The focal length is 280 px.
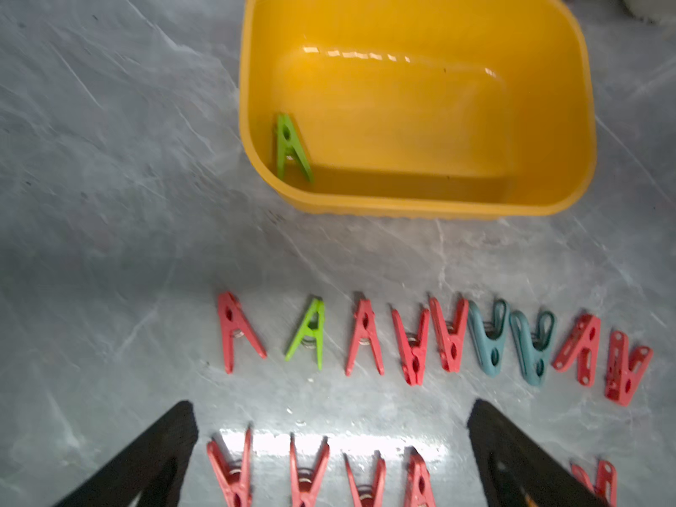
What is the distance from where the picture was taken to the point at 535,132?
0.769 ft

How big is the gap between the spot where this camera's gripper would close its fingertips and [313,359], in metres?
0.13

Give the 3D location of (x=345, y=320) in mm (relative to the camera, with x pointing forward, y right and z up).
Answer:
(229, 6, -50)

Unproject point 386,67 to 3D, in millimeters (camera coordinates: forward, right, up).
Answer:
(258, 44, 158)

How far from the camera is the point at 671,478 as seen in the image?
0.25m

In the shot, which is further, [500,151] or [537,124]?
[500,151]

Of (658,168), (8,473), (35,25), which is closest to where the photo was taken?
(8,473)

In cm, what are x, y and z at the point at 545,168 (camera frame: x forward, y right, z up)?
(22.4, 16.4, 6.3)

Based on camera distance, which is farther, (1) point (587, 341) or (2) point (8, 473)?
(1) point (587, 341)

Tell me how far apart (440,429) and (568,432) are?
11.5 centimetres

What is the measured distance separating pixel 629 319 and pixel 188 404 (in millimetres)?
360

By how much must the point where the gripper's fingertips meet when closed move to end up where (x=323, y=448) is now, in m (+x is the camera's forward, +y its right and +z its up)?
(0.120, -0.011, -0.088)

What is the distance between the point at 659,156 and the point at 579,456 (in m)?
0.28

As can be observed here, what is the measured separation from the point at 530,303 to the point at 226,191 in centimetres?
27.7

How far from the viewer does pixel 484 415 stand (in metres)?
0.09

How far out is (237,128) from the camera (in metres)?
0.24

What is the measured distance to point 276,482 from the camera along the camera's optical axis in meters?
0.21

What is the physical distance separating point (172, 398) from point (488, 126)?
1.111 feet

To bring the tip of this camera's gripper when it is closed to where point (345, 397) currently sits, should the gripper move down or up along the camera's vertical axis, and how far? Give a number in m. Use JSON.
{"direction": "down", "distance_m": 0.055}

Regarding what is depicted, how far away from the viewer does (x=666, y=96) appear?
298 millimetres

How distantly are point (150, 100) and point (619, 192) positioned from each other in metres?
0.43

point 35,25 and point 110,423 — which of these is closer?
point 110,423

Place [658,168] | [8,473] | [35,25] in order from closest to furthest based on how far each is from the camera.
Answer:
[8,473], [35,25], [658,168]

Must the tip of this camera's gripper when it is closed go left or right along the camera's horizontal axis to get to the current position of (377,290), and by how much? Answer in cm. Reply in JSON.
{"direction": "right", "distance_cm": 3.2}

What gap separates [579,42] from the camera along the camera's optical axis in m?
0.20

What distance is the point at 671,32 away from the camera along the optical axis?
1.017ft

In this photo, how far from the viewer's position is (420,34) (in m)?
0.25
